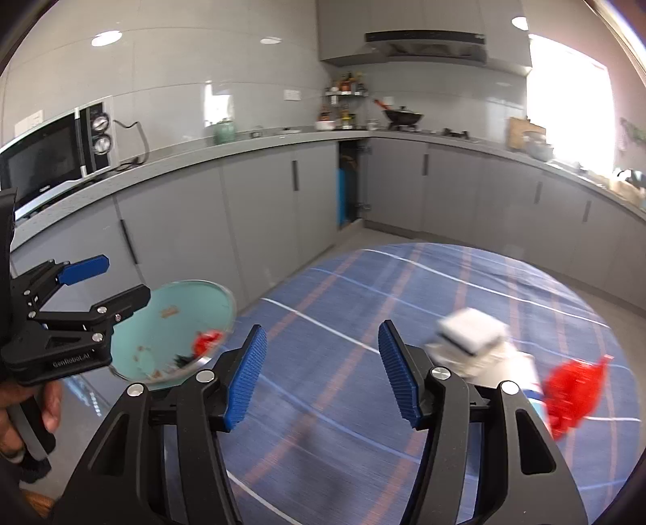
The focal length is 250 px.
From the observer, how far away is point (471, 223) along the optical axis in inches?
57.57

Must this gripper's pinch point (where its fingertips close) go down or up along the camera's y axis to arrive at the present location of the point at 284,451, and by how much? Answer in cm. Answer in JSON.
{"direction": "down", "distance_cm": 10.8}

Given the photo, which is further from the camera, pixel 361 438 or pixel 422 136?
pixel 422 136

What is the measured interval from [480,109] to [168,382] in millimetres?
2357

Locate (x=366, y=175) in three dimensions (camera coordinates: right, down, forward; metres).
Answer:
(0.348, -0.668, 1.753)

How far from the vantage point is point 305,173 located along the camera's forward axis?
1171 mm

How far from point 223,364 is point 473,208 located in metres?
1.748

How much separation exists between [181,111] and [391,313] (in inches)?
55.64

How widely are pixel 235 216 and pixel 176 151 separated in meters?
0.640

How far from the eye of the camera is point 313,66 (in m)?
1.636

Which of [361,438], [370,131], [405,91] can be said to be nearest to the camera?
[361,438]

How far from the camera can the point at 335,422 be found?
0.585ft

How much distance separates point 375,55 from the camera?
1.472 meters

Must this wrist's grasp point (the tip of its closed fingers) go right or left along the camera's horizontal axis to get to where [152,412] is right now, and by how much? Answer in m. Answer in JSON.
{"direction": "left", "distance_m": 0.055}

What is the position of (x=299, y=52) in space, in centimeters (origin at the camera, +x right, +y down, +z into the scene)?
(-16.3, -170.8, 145.6)

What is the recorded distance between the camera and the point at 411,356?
0.084m

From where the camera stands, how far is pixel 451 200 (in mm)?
1478

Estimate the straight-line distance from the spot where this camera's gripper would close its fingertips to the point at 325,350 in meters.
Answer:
0.129

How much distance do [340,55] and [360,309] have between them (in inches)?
86.92

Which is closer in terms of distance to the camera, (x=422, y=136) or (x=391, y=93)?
(x=422, y=136)

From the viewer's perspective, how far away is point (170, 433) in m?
0.155

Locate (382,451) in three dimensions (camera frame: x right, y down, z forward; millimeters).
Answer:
(50, 148, 152)

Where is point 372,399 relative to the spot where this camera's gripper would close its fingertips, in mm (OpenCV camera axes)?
(46, 84, 68)

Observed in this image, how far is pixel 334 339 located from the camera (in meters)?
0.259

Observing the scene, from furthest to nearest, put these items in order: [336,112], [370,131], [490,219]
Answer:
[336,112] > [370,131] > [490,219]

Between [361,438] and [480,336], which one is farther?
[480,336]

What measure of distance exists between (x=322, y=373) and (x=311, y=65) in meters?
2.279
